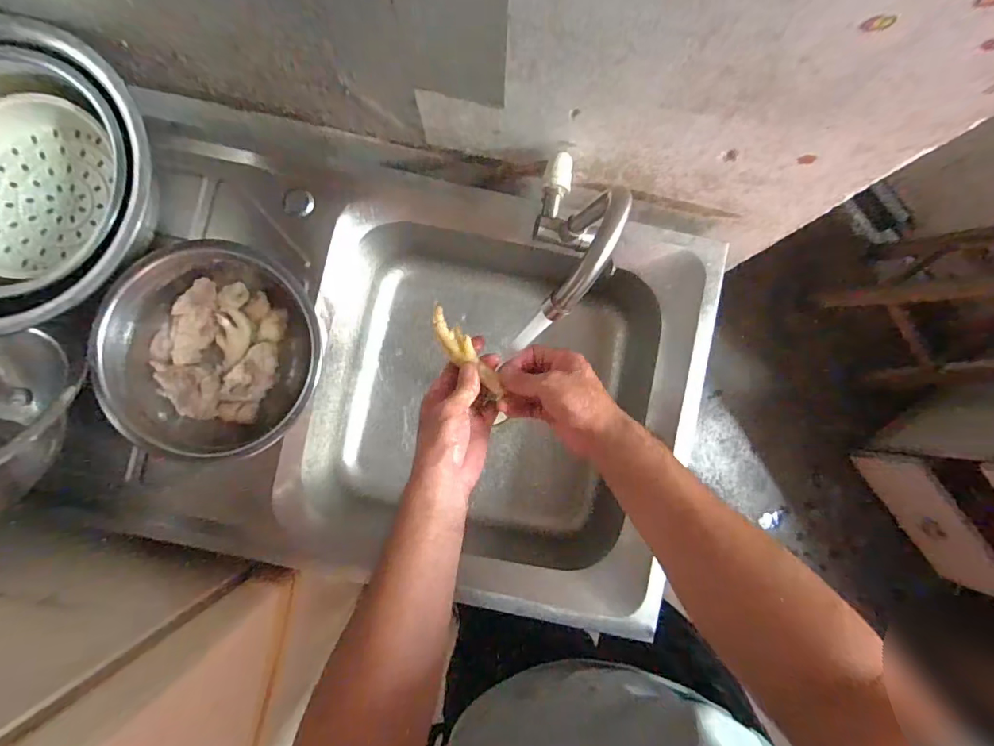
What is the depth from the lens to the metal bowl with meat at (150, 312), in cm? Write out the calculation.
Edge pixels: (88, 350), (321, 350)
Real size across the line of sight: about 26.2 cm
Size in the image = 321 - 88 = 233 px
Focal length: about 480 px
Distance from the camera = focal length * real size / size in the image = 480 * 26.2 / 233 = 54.0 cm
